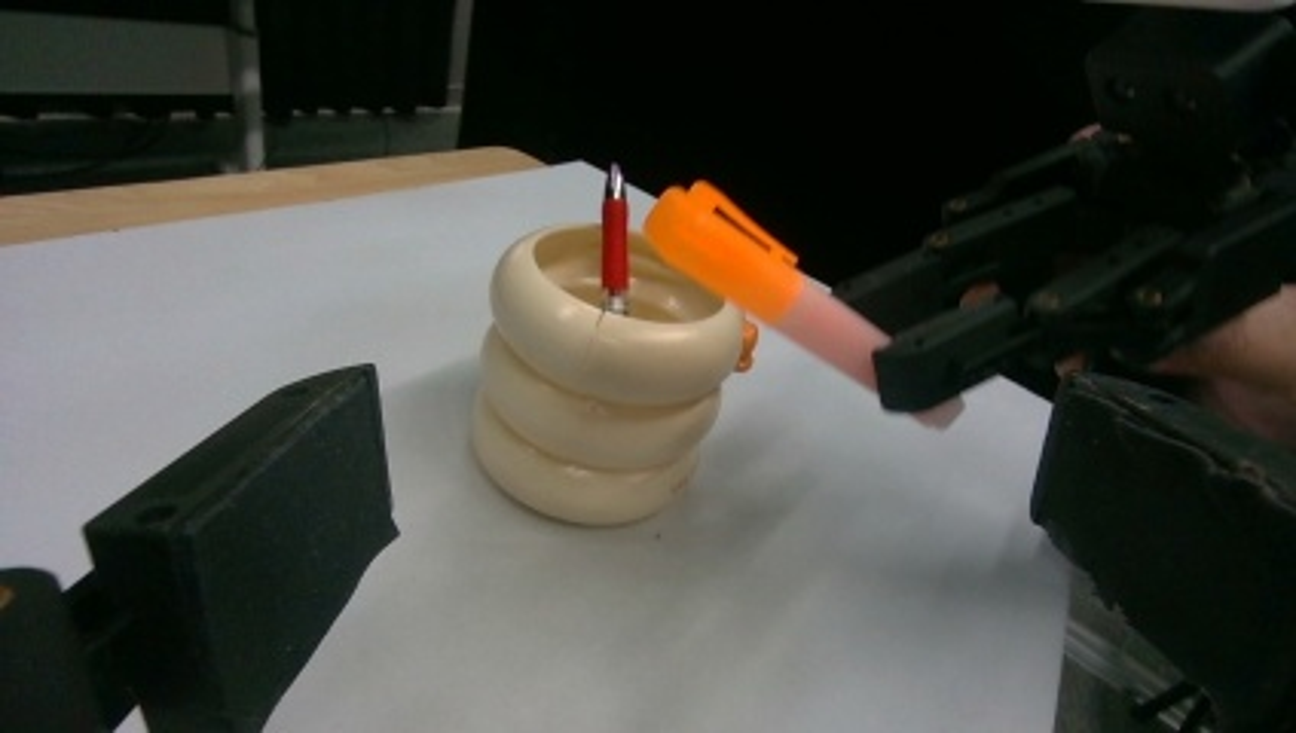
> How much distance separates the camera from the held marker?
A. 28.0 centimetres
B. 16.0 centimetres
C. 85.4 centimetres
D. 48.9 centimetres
B
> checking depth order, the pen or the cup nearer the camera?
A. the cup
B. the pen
A
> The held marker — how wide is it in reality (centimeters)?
1.9 centimetres
